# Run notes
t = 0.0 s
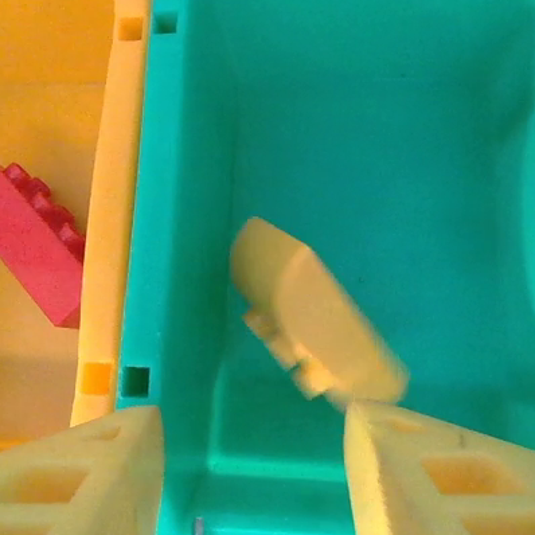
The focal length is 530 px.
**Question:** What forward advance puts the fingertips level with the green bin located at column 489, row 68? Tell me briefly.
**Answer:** 11.8 cm along the approach axis.

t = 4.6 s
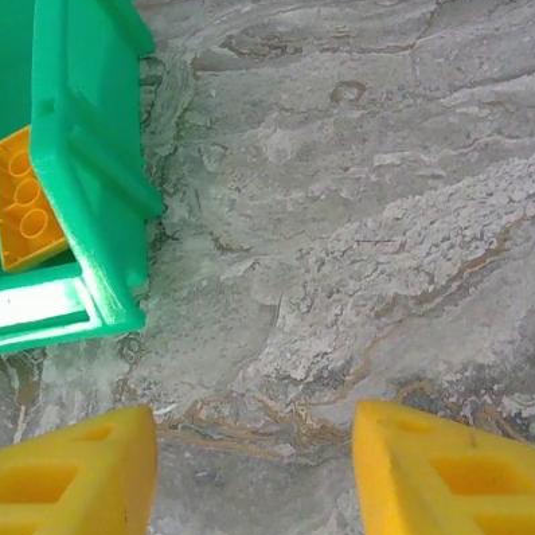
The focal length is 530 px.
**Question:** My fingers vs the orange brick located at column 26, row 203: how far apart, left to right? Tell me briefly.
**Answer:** It comes to 9.5 cm to the left.

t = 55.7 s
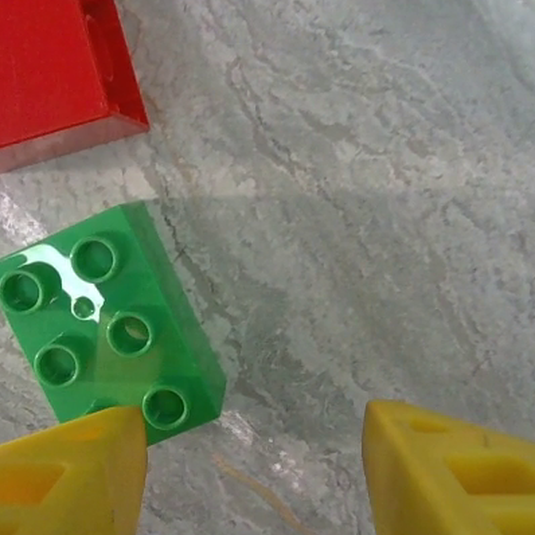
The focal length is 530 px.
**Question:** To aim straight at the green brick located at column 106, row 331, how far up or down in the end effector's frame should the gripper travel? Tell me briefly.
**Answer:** 1.0 cm up.

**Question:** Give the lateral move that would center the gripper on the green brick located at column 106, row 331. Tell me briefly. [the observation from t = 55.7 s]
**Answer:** Roughly 2.9 cm to the left.

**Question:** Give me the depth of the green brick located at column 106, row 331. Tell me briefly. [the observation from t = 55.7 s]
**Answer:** Roughly 10.3 cm from the viewpoint.

